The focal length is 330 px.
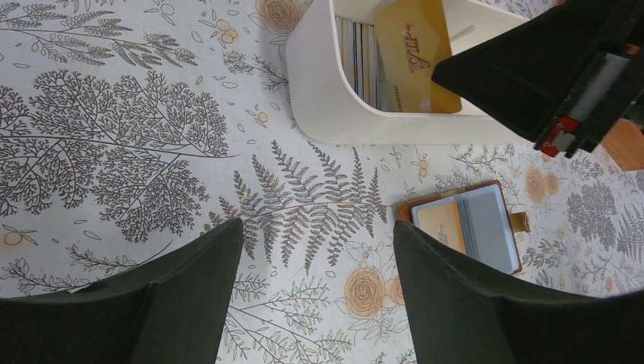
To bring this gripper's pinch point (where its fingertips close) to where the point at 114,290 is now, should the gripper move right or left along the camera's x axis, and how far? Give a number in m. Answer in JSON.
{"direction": "left", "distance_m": 0.044}

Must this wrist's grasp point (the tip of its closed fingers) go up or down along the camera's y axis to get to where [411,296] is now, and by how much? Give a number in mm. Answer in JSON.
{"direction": "down", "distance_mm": 23}

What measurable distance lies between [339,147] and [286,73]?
0.236 ft

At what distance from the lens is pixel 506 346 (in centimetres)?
6.1

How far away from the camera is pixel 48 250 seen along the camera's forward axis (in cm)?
17.1

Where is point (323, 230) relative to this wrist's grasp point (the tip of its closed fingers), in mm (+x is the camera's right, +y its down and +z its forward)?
(2, 16, 104)

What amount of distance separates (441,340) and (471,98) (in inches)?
6.11

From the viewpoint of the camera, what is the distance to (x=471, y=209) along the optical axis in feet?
1.058

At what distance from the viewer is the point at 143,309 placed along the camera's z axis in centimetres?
6.8

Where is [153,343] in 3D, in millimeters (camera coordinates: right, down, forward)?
(-38, 35, 72)

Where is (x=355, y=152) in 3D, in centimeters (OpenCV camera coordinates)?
(2.6, -2.8, 27.7)

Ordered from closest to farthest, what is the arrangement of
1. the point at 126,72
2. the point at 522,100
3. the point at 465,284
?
1. the point at 465,284
2. the point at 522,100
3. the point at 126,72

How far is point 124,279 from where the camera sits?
3.18 inches

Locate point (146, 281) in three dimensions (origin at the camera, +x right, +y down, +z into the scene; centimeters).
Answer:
(-4.3, 2.3, 7.8)

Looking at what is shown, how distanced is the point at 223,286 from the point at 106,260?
10.5cm

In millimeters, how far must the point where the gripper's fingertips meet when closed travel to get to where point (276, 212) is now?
93

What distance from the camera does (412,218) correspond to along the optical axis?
0.939 feet

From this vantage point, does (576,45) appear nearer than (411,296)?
No

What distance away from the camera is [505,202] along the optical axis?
13.98 inches

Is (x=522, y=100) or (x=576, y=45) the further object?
(x=522, y=100)

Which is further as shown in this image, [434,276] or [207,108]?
[207,108]

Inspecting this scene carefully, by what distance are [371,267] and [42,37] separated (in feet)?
0.868

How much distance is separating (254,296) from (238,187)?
0.244 ft

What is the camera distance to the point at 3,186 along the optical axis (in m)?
0.166

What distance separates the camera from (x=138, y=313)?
0.217ft

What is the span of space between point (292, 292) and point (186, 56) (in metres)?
0.179

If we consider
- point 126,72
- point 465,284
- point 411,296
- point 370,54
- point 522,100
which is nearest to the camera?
point 465,284
